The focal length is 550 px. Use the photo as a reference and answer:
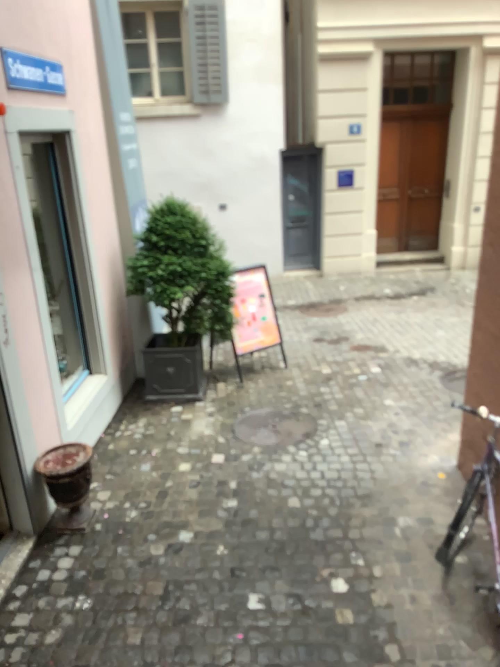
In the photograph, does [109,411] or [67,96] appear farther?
[109,411]

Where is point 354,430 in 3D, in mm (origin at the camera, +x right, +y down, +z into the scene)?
(864, 851, 4504)

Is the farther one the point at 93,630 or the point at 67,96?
the point at 67,96

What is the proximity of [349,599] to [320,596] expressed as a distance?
0.15 meters

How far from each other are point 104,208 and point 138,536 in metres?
2.84

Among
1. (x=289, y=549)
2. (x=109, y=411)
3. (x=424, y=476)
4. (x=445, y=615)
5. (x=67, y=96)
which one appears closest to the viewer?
(x=445, y=615)

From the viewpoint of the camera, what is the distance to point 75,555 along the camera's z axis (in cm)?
326

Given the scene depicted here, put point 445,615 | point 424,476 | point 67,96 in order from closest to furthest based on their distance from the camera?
1. point 445,615
2. point 424,476
3. point 67,96

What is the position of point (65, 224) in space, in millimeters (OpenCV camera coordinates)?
(-1469, -816, 4387)

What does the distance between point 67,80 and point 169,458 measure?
2.95 m

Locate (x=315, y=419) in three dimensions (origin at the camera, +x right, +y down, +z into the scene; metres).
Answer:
(0.57, 0.80, 4.72)

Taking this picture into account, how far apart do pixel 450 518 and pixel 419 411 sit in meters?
1.52

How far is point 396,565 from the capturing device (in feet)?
10.1

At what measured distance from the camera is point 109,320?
16.2 ft

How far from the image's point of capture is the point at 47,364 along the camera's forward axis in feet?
11.9

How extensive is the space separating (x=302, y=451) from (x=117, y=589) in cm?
173

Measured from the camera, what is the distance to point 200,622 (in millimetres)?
2783

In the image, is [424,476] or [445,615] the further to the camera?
[424,476]

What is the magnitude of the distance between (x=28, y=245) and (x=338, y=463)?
102 inches

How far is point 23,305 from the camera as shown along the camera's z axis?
3301mm

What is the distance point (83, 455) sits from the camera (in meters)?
3.45

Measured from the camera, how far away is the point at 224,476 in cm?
394

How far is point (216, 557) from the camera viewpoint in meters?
3.19
